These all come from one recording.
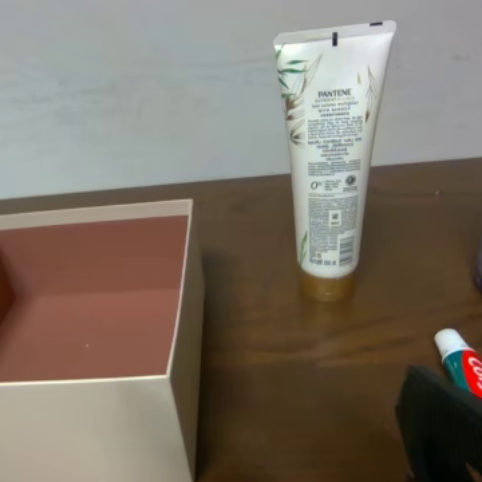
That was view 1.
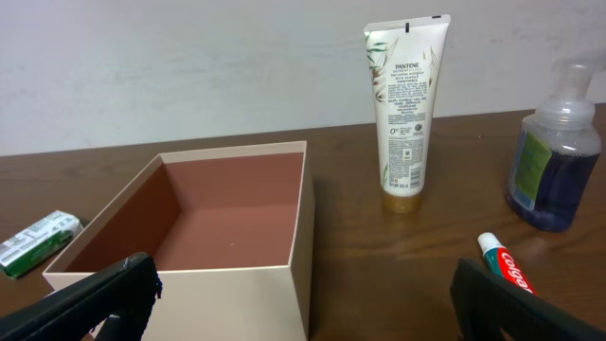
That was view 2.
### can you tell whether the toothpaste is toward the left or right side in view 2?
Right

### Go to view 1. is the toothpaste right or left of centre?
Right

